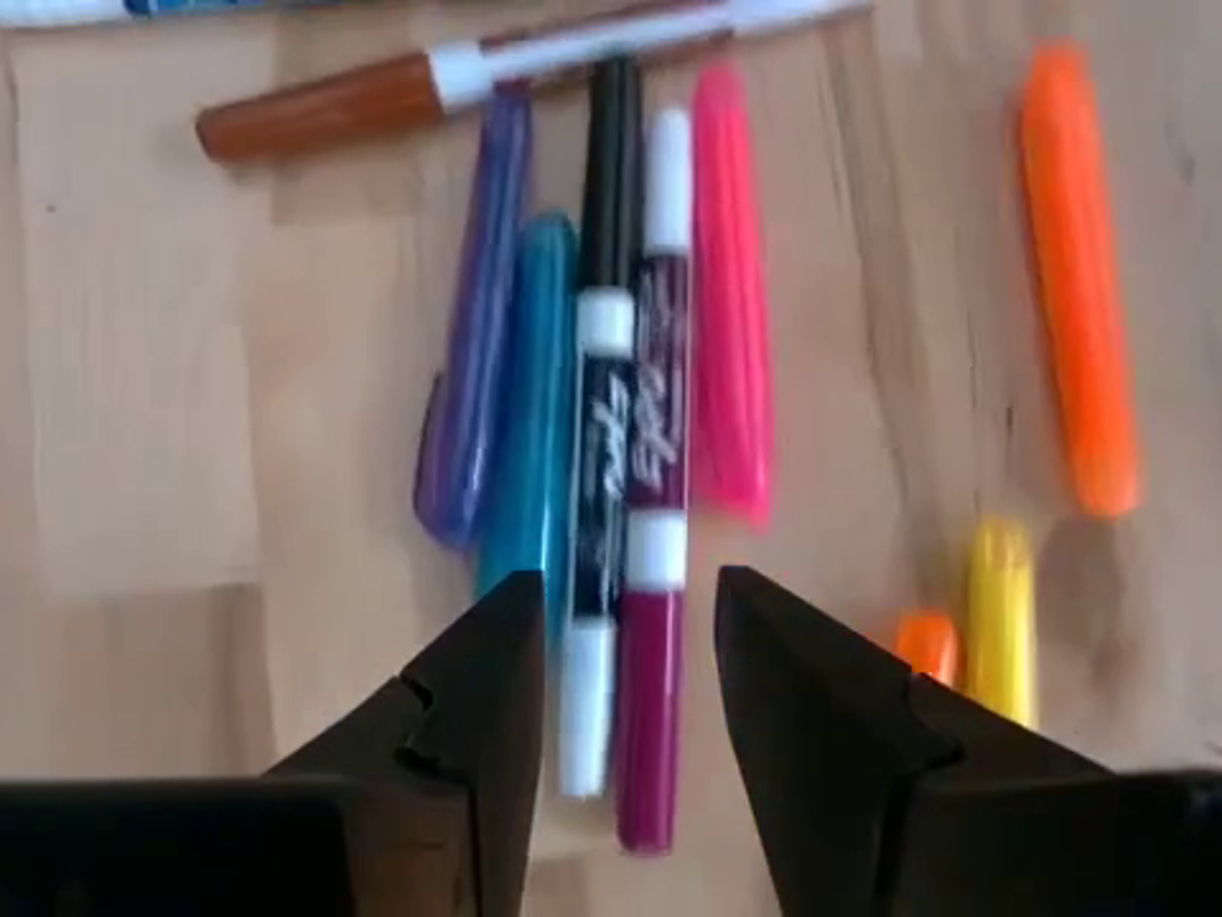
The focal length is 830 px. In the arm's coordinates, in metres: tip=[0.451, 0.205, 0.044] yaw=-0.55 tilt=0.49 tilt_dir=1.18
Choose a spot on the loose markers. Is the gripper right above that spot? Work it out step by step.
Loose markers: pixel (607, 383)
Going straight down, the gripper lands at: (633, 586)
Gap right in the image: about -0.005 m
Gap up in the image: about 0.037 m
Image right, in the arm's axes = (cos(yaw), sin(yaw)) = (cos(-0.55), sin(-0.55)) = (0.853, -0.523)
Image up, in the arm's axes = (-sin(yaw), cos(yaw)) = (0.523, 0.853)
Move = gap right * image right + gap up * image up = -0.005 * (0.853, -0.523) + 0.037 * (0.523, 0.853) = (0.015, 0.034) m
Target = tip + move = (0.451, 0.205) + (0.015, 0.034) = (0.466, 0.239) m
Distance to move = sqrt(0.015^2 + 0.034^2) = 0.037 m
Lined up (within 0.02 m)? 0.037 >= 0.02, so no
